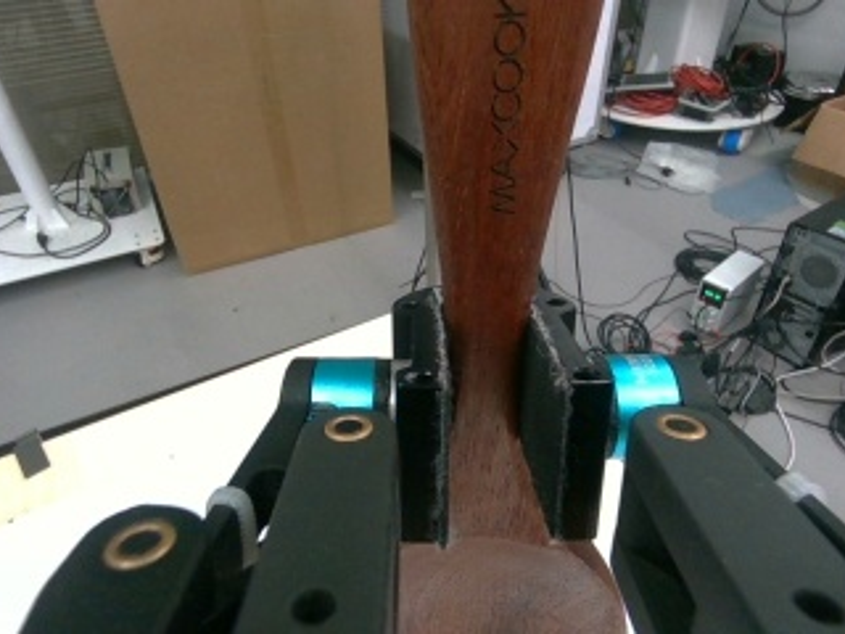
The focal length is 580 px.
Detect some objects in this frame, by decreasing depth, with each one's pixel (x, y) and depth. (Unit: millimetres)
1. red cable bundle: [648, 101], 2529 mm
2. red cable bundle: [690, 77], 2468 mm
3. white wheeled stand: [735, 130], 2466 mm
4. white power supply box: [106, 175], 1985 mm
5. coiled black cable: [693, 262], 1842 mm
6. cardboard box: [262, 128], 1669 mm
7. coiled black cable: [619, 334], 1543 mm
8. white power supply box: [724, 294], 1466 mm
9. blue tape roll: [341, 384], 103 mm
10. blue tape roll: [642, 381], 99 mm

